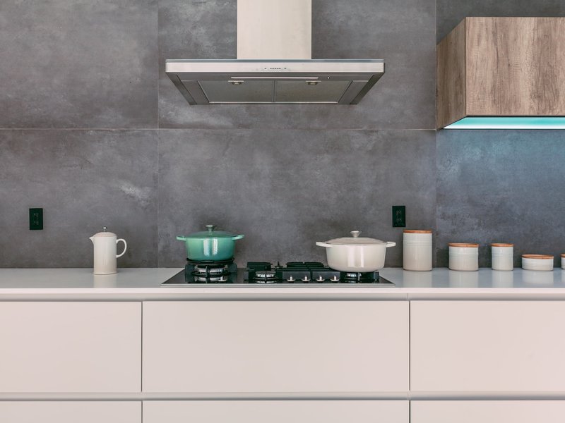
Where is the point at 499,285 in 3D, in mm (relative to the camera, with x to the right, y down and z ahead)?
(861, 295, 1737)

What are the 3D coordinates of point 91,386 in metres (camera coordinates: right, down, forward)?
(-0.73, 0.67, 1.68)

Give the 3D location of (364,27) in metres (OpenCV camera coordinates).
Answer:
(0.44, -0.98, 2.33)

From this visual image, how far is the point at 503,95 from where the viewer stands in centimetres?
194

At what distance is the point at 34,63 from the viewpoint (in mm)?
2295

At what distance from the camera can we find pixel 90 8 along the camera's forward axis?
2.30 m

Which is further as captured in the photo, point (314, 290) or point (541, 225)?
point (541, 225)

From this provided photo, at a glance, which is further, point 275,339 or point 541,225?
point 541,225

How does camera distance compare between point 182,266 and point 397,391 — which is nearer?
point 397,391

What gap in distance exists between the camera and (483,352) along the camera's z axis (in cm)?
169

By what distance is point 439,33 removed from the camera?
7.64 feet

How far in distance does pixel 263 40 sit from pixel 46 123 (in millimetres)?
1245

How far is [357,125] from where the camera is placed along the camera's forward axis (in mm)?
2334

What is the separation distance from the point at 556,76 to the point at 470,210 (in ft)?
2.45

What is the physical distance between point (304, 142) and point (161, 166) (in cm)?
77

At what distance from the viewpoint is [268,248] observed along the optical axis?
2332mm

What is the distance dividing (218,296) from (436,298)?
85cm

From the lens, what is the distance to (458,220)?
2.35 metres

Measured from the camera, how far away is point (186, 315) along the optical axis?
1.68 m

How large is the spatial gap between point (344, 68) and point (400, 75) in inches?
27.3

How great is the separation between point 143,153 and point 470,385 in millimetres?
1868
